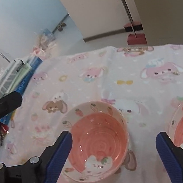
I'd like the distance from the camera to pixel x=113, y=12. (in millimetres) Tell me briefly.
The camera sees pixel x=113, y=12 at a depth of 1375 millimetres.
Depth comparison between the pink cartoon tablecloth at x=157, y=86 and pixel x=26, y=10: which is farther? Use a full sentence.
Comparing how far the pink cartoon tablecloth at x=157, y=86 and pixel x=26, y=10 are from the camera, the farther is pixel x=26, y=10.
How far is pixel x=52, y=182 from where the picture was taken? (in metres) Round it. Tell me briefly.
The camera sees pixel x=52, y=182 at a depth of 0.07 metres.
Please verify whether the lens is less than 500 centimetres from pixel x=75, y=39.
Yes.
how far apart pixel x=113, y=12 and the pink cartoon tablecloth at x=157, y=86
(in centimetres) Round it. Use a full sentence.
As the crow flies, pixel x=113, y=12 to the pink cartoon tablecloth at x=157, y=86 is 147 centimetres.
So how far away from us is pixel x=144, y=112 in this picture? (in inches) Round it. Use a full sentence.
Relative to the camera, pixel x=144, y=112 sits at a depth of 9 inches.
